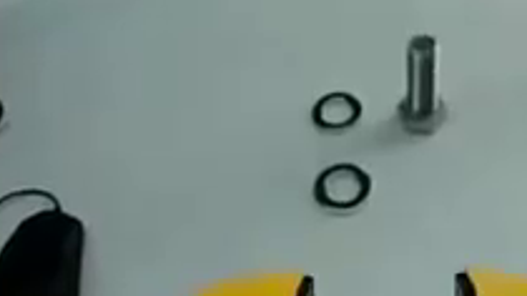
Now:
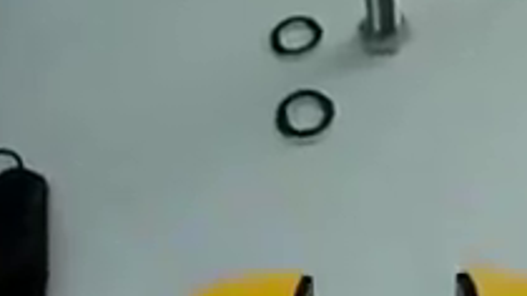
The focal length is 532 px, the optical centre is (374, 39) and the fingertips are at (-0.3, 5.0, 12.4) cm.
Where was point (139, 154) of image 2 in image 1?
[177, 210]
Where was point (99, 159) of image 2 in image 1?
[136, 207]
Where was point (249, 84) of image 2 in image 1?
[289, 154]
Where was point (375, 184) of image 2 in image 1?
[406, 257]
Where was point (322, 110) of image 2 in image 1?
[359, 184]
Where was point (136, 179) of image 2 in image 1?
[173, 233]
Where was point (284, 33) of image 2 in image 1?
[326, 108]
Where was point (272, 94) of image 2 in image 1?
[311, 165]
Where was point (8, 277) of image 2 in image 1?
out of view
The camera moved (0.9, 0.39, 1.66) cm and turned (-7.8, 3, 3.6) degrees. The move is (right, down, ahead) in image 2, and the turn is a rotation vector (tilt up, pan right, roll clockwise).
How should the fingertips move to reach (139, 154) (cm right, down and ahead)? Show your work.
Same point in image 1: (177, 210)
Lens distortion: too large to triangulate
Depth: about 30.3 cm
Right of the camera: about -14.6 cm
Down from the camera: about 7.1 cm
From the fingertips = (right, down, depth) - fingertips = (-14.6, 7.1, 30.3) - (-0.3, 5.0, 12.4) = (-14.3, 2.1, 17.9) cm
Would the fingertips close on that exact spot? no
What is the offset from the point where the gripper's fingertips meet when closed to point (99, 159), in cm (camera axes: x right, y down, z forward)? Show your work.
Same point in image 1: (136, 207)
Lens distortion: too large to triangulate
Depth: about 30.2 cm
Right of the camera: about -17.6 cm
Down from the camera: about 7.7 cm
From the fingertips = (right, down, depth) - fingertips = (-17.6, 7.7, 30.2) - (-0.3, 5.0, 12.4) = (-17.3, 2.7, 17.8) cm
Would the fingertips close on that exact spot? no
